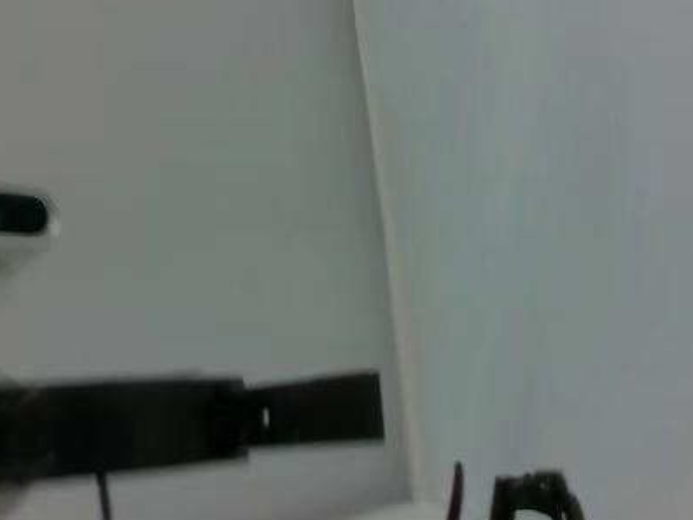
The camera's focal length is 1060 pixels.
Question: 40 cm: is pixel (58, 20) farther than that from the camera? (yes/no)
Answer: Yes.

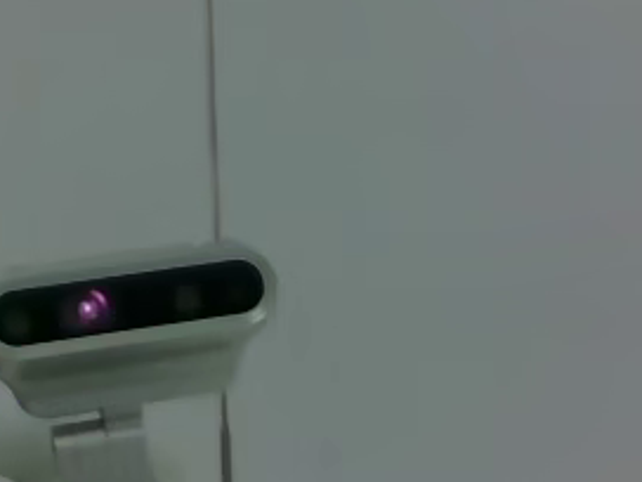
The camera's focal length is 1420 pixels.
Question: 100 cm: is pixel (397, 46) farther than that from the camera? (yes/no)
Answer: No.

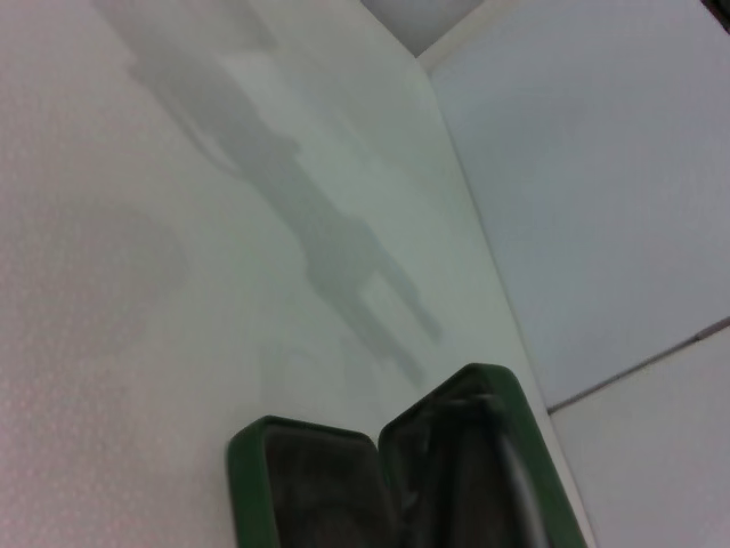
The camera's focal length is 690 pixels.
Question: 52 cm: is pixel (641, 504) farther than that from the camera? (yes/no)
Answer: No.

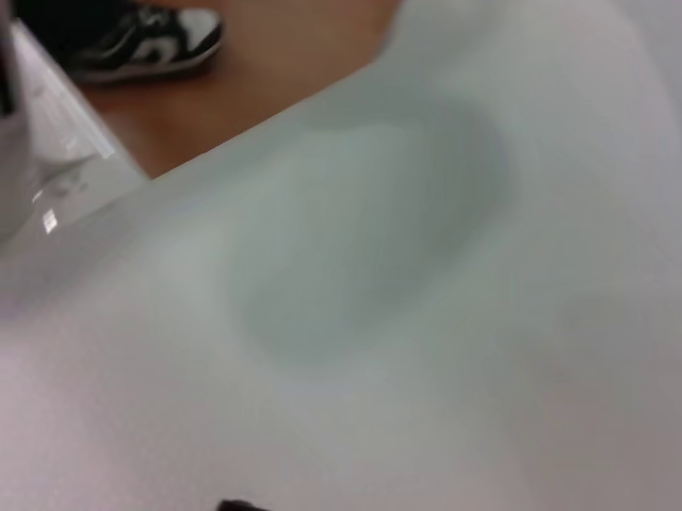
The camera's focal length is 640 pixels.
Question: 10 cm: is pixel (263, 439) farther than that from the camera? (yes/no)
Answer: Yes.

